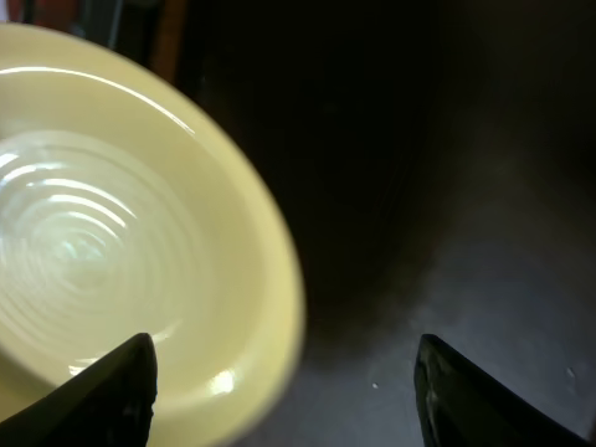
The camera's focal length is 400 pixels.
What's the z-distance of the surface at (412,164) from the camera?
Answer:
7.2 inches.
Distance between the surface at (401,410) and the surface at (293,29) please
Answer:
8.2 inches.
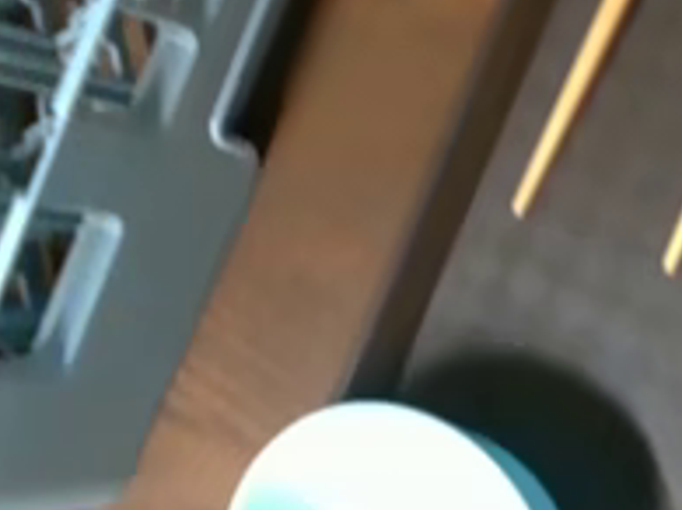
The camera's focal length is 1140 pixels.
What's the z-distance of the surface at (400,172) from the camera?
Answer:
16.0 inches.
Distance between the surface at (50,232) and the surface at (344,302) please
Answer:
4.2 inches.
